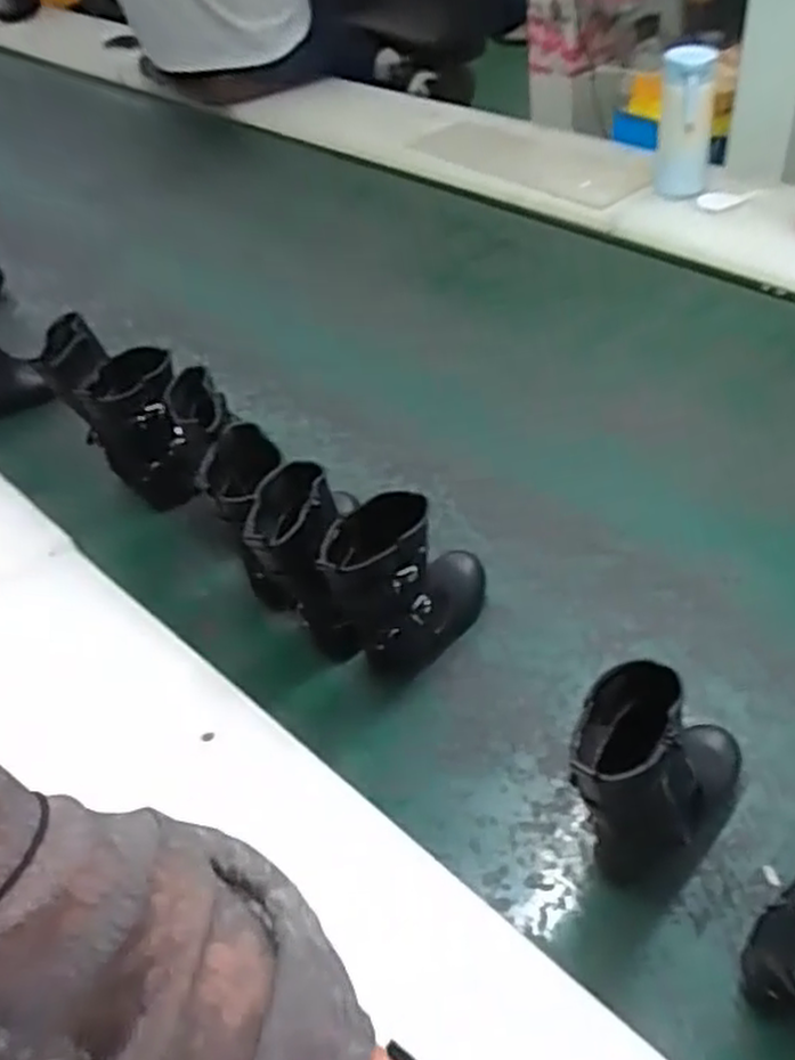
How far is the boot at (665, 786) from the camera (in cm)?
52.4
